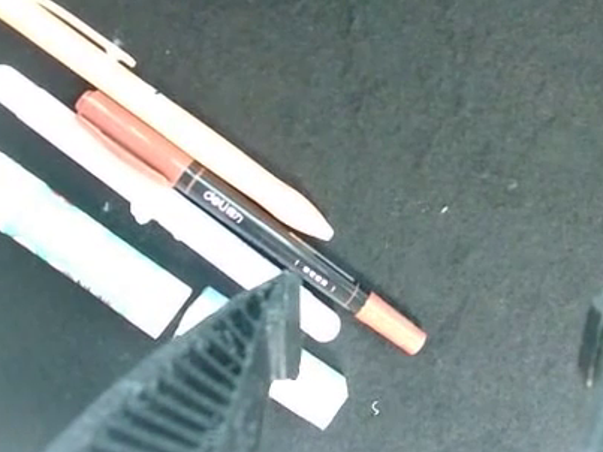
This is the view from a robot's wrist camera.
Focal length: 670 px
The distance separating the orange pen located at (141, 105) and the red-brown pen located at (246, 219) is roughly 5 centimetres.
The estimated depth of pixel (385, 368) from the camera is 25 centimetres.
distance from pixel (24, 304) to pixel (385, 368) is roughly 13 centimetres
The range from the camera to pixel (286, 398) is 25 centimetres.
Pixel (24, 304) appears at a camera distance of 25 centimetres.
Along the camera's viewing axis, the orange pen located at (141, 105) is 23 centimetres out.
